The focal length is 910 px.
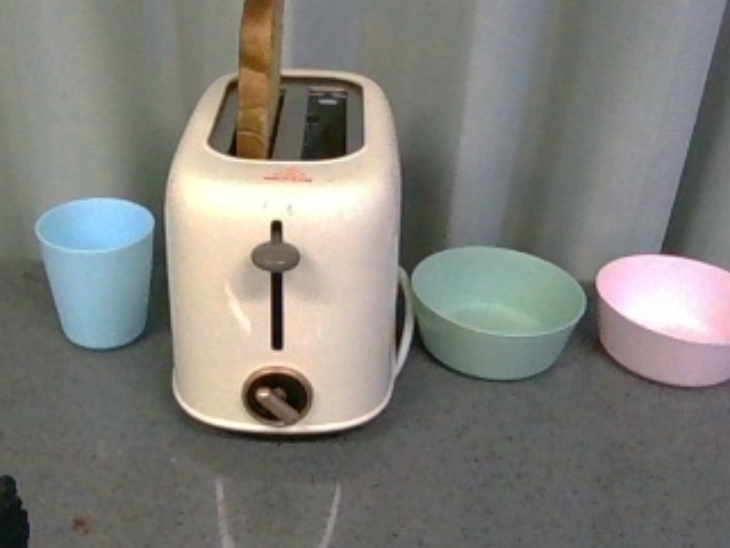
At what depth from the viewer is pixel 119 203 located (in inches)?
24.85

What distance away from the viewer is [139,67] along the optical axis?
0.672m

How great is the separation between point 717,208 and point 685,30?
0.534 feet

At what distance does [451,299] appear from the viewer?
68.3 centimetres

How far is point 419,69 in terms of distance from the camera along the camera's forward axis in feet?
2.249

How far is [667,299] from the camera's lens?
0.688 meters

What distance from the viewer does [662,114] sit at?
2.179 feet

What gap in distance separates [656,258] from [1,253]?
20.55 inches

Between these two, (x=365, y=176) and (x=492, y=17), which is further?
(x=492, y=17)

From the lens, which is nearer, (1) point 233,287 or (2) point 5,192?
(1) point 233,287

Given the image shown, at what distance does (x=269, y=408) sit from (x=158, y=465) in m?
0.077

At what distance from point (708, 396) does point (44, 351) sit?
450 millimetres

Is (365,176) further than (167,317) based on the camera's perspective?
No

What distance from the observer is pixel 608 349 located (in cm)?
64.4

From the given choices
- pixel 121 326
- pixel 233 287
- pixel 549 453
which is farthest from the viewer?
pixel 121 326

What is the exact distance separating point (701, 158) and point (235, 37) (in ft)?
1.214

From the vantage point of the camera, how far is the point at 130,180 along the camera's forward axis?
700 millimetres

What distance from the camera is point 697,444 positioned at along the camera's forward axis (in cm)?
56.7

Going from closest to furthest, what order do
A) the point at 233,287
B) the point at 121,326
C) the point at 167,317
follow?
the point at 233,287 < the point at 121,326 < the point at 167,317

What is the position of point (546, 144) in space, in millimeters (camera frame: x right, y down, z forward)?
(141, -100, 721)

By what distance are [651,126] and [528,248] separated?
0.148 m

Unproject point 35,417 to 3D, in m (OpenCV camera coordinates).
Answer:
(-0.204, 0.088, 0.546)

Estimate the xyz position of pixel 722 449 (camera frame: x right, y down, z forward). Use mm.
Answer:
(219, 108, 564)
